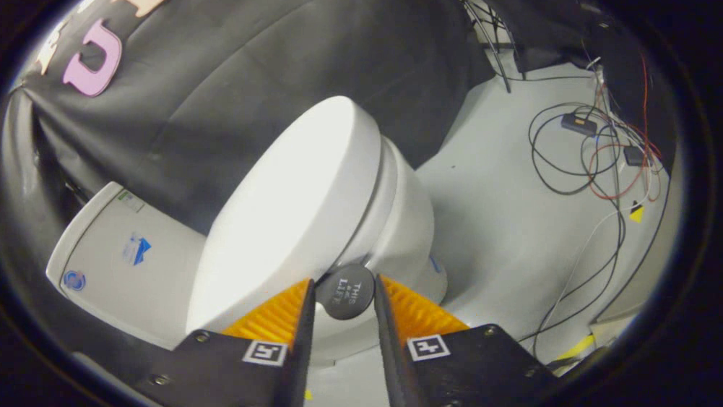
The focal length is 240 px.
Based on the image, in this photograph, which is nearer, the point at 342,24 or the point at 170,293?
the point at 170,293

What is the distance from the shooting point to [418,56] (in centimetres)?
58.7

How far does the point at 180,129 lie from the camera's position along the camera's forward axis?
0.53m

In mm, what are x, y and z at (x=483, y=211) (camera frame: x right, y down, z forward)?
(353, 30, 620)

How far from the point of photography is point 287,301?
10.4cm

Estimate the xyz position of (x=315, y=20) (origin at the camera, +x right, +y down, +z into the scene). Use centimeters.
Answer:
(-11.0, -56.2, 44.2)

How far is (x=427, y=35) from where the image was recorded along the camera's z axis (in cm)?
54.6

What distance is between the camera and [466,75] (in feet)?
2.43

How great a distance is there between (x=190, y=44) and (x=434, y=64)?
2.500ft

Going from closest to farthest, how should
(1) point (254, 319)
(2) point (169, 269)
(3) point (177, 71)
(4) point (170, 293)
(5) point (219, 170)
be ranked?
1. (1) point (254, 319)
2. (4) point (170, 293)
3. (2) point (169, 269)
4. (3) point (177, 71)
5. (5) point (219, 170)

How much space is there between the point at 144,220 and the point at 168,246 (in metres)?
0.09

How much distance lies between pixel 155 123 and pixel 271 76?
0.41m

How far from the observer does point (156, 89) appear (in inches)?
16.39

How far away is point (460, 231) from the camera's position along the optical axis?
63.3cm

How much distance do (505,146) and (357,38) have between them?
1.981 feet

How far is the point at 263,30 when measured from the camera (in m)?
0.42

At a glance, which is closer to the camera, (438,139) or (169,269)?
(169,269)

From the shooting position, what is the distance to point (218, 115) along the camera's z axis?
1.792ft

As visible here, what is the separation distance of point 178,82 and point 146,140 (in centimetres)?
25.1

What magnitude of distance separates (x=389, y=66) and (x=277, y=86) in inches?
13.10

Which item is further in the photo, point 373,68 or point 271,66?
point 373,68

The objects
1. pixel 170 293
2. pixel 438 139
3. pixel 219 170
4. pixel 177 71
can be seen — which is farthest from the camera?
pixel 438 139

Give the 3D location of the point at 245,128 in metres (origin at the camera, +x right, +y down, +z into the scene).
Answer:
(-0.333, -0.249, 0.597)
